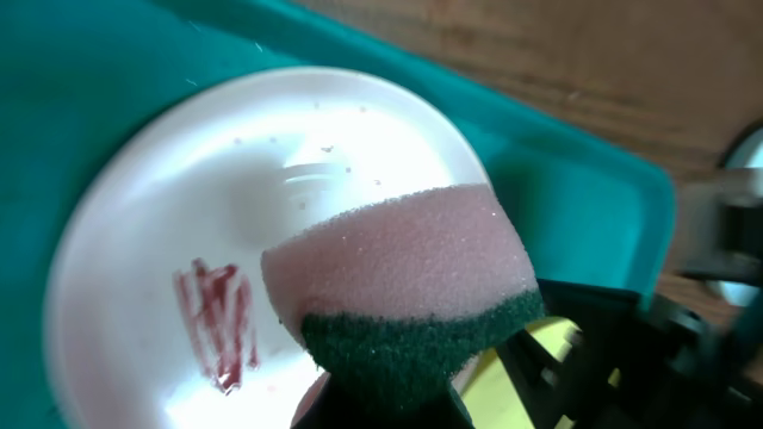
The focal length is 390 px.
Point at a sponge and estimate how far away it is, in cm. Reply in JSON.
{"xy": [401, 284], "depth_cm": 6.7}
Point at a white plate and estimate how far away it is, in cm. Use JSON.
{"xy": [305, 142], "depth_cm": 17.7}
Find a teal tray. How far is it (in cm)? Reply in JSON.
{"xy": [107, 58], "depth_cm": 13.9}
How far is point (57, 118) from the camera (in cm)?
13.7
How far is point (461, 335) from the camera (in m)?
0.07
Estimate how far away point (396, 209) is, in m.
0.07
